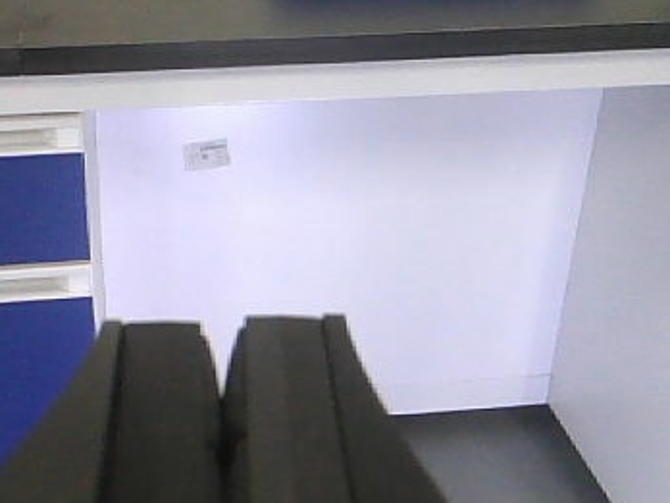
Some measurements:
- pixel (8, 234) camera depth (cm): 80
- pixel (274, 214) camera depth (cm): 126
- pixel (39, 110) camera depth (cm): 74
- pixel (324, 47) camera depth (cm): 76
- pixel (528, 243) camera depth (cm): 138
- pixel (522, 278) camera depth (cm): 141
